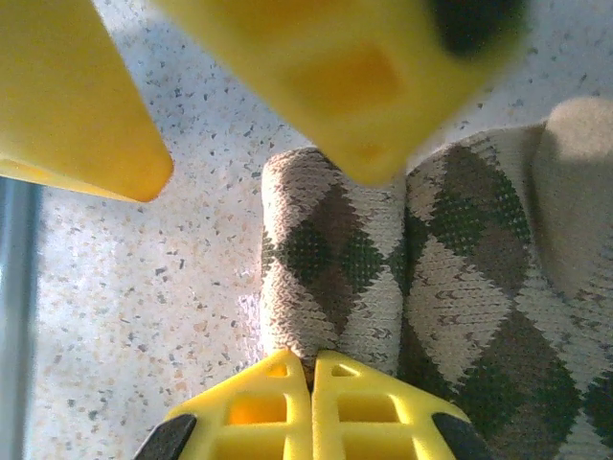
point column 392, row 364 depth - 92 millimetres
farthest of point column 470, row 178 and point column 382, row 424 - point column 470, row 178
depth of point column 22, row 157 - 75 millimetres
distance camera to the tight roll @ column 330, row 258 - 89 millimetres
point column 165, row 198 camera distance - 159 millimetres
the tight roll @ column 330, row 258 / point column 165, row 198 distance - 98 millimetres
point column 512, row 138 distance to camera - 100 millimetres
